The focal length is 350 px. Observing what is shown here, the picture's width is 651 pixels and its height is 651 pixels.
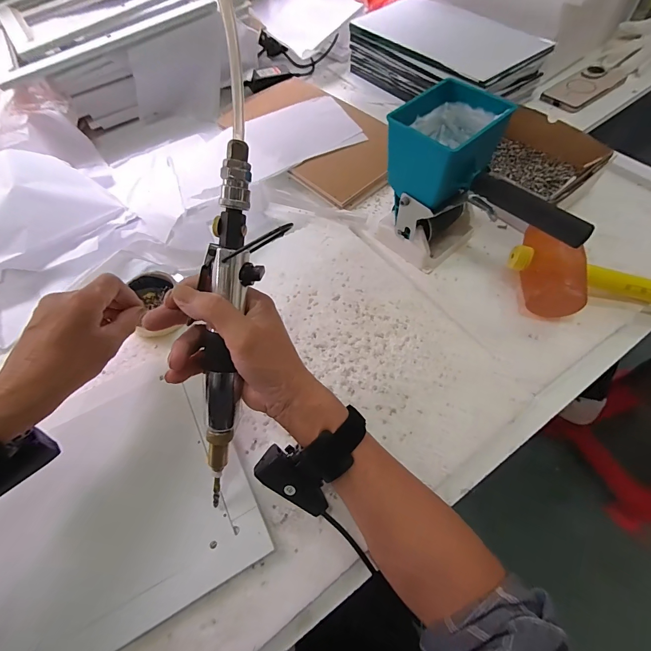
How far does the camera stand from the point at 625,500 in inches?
40.18

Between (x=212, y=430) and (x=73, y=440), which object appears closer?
(x=212, y=430)

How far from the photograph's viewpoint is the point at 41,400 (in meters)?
0.297

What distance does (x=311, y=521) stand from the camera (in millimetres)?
345

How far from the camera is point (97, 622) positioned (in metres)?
0.310

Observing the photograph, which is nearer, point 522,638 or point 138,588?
point 522,638

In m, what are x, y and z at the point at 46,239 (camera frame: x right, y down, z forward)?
(-0.441, -0.137, 0.559)

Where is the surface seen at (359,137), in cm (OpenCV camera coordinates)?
(6.3, -34.2, 64.2)

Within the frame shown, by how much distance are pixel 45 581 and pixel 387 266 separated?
0.505m

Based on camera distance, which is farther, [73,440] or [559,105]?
[559,105]

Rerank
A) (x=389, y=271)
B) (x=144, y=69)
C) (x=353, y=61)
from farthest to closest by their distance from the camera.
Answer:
(x=353, y=61) → (x=144, y=69) → (x=389, y=271)

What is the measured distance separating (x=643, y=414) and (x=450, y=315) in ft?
2.786

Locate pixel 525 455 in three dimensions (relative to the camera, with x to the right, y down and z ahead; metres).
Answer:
(0.701, 0.454, 1.232)

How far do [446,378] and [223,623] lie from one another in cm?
32.2

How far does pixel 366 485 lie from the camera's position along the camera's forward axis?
291mm

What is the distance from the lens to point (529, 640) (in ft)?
0.769

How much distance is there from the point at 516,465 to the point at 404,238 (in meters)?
1.136

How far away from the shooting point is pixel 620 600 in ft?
3.260

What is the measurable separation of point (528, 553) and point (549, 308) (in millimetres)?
1164

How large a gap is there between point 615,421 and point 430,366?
94.9 cm

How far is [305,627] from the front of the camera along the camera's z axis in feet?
1.039

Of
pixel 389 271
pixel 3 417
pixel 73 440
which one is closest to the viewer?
pixel 3 417

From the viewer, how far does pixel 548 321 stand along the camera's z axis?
434 millimetres
